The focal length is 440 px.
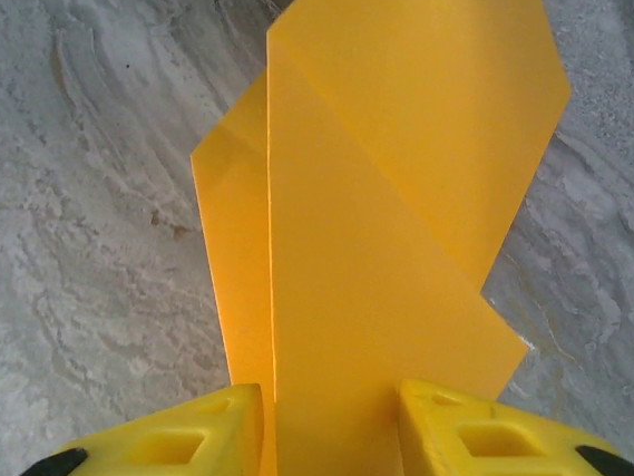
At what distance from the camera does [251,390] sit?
0.086m

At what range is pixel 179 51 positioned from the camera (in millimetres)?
145

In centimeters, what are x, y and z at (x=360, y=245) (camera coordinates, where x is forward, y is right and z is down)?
(8.5, 0.8, 0.2)

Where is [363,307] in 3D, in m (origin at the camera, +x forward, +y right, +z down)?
(0.086, 0.009, 0.014)

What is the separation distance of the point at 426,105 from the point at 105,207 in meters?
0.092

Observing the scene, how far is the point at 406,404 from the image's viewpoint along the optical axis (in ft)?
0.270

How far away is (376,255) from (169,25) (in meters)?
0.114

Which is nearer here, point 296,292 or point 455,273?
point 296,292

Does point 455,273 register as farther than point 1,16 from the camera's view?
No

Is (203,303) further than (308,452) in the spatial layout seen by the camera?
Yes

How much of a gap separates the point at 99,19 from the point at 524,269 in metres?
0.164

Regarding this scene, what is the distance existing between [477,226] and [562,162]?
0.067 meters

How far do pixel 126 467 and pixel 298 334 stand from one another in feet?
0.108

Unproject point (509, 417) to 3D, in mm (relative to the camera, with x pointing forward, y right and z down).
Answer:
(72, 32, 30)

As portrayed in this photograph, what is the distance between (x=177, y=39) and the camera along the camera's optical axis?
146mm

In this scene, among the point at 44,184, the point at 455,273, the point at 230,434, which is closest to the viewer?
the point at 230,434

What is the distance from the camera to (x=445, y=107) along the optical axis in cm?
10.8

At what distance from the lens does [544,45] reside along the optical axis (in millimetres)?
139

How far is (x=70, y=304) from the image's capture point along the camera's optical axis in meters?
0.115

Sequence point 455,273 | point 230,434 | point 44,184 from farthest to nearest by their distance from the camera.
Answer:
point 44,184 > point 455,273 > point 230,434

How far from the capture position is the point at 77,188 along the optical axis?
0.125 meters

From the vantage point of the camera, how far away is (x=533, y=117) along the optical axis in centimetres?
13.8
